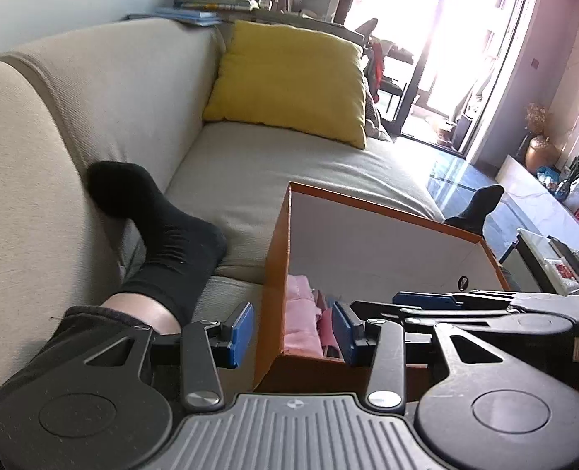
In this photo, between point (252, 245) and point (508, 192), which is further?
point (508, 192)

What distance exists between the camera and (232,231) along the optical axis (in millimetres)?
433

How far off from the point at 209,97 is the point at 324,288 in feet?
2.126

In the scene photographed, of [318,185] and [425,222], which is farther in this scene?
[318,185]

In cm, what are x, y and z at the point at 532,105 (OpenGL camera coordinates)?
(198.3, 107.0, -174.9)

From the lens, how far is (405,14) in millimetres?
1888

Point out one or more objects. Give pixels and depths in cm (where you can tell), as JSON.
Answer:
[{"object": "pink cloth", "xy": [304, 322]}, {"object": "black sock", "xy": [164, 227], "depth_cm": 35.1}, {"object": "beige sofa", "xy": [85, 94], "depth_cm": 28.8}, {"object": "low table", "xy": [550, 256], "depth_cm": 65.3}, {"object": "yellow cushion", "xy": [293, 78], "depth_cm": 80.5}]

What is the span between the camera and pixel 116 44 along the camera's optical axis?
1.181 feet

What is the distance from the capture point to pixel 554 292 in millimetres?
558

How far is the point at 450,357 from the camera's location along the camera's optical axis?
0.071 meters

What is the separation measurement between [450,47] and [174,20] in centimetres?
284.2

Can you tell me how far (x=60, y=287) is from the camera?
9.21 inches

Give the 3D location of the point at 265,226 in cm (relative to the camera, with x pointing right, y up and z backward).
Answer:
(-3.6, 1.3, -45.4)

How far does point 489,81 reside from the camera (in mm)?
2125

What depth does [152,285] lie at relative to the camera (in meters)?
0.271

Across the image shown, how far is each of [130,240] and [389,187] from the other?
1.803 ft

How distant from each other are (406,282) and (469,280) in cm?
9.8
